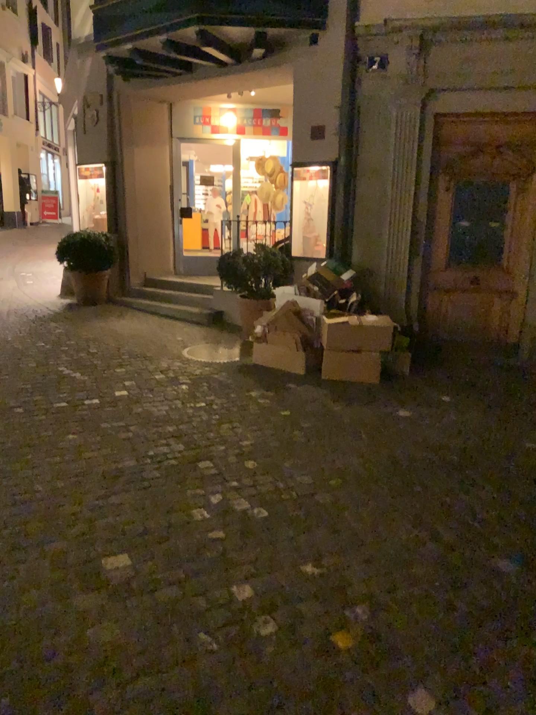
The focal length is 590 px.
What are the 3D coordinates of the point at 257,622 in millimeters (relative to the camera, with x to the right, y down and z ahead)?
(-35, 960, 2078)

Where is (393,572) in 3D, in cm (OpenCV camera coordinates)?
(52, 92, 245)

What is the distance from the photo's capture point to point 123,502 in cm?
290

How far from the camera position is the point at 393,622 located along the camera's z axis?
2123 millimetres

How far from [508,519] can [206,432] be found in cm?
186

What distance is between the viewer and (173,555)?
2482 mm

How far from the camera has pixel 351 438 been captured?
393 centimetres

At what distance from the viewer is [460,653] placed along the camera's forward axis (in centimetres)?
197

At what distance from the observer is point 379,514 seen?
9.68 ft

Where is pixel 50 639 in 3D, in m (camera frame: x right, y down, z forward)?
(-0.72, 0.96, 1.96)

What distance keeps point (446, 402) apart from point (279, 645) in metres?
3.10

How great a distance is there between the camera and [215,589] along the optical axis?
2262 millimetres

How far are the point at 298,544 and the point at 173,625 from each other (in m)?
0.73

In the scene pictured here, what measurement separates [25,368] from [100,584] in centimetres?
311

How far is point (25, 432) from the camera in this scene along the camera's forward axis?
369 centimetres

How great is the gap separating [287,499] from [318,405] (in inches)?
63.7

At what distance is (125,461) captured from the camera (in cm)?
338

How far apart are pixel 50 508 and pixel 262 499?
103 centimetres
